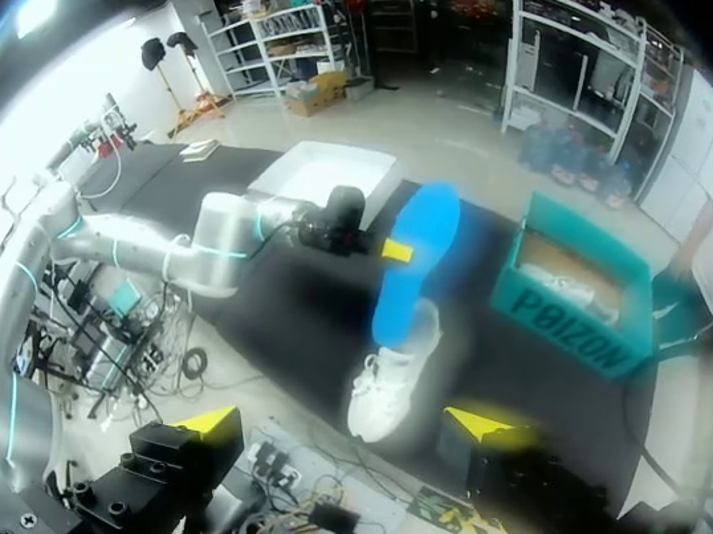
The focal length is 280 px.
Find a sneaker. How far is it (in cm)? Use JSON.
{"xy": [387, 379], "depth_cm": 45.6}
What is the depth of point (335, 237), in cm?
40.8
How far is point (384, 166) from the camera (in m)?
0.74
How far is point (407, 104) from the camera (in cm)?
255.4
